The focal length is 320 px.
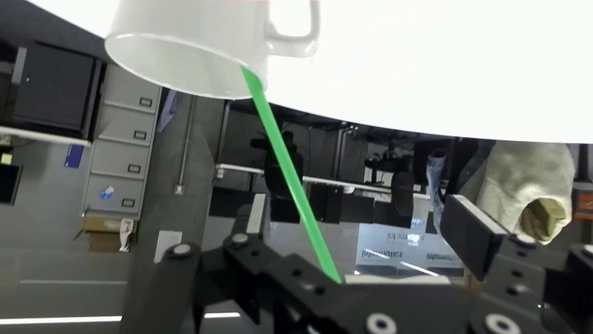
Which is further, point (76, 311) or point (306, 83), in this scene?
point (76, 311)

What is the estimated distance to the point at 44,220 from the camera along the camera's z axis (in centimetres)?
305.7

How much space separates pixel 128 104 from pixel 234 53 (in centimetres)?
306.5

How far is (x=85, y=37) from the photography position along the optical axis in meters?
2.273

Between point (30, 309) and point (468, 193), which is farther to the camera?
point (30, 309)

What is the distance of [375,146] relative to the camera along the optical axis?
14.329ft

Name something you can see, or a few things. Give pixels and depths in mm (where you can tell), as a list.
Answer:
- straw [289,173]
- mug [194,28]: 148 mm

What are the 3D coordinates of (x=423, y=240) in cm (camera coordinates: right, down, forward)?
(207.5, 116.2, 499.0)

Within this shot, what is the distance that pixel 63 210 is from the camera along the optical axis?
3108 millimetres

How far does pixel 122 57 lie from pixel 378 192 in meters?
4.278

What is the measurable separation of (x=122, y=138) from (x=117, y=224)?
77.4 centimetres

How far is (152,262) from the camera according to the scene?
2.992m

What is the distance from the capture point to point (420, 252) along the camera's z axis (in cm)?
496.5

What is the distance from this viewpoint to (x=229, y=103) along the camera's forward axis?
3375 millimetres

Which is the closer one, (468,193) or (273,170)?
(468,193)

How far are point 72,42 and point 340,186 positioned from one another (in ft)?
9.625

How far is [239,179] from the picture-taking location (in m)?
3.636

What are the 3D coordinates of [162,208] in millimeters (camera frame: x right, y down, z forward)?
(-1226, 394, 3018)
